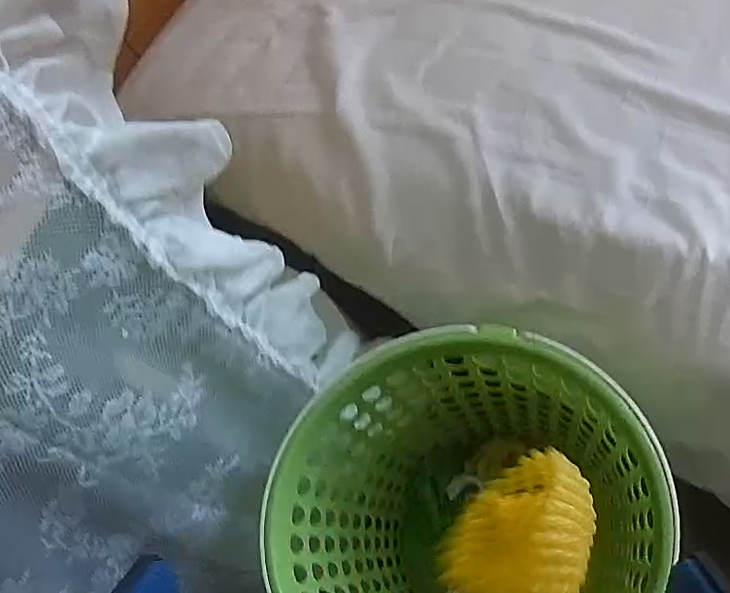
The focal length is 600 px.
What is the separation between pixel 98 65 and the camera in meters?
0.273

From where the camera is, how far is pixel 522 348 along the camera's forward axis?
366 millimetres

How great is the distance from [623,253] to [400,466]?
10.99 inches

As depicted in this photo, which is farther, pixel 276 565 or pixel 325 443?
pixel 325 443

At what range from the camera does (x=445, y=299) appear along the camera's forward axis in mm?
470

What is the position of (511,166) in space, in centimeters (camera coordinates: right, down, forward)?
(11.1, -10.3, 44.9)

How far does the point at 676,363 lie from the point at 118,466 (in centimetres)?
36.6

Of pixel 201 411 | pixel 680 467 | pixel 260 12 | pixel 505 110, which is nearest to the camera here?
pixel 201 411

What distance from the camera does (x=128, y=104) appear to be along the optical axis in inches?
25.52

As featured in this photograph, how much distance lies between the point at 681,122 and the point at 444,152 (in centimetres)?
19.7

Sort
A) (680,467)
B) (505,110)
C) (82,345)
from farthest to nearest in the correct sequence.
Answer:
(505,110) > (680,467) > (82,345)

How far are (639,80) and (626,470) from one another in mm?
323

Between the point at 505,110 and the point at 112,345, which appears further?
the point at 505,110

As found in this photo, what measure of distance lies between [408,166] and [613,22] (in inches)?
9.64

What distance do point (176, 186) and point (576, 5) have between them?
1.378 ft

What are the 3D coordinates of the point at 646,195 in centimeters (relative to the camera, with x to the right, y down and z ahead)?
(20.4, -8.1, 40.5)

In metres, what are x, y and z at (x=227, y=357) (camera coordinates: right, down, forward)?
(-0.085, 0.036, 0.363)

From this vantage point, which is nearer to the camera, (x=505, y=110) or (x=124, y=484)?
(x=124, y=484)

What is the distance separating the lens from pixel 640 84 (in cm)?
44.7

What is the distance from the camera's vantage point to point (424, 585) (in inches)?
20.69

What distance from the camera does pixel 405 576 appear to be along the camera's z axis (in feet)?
1.758

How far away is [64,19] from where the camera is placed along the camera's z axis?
0.230 meters

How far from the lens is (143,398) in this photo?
32.2cm
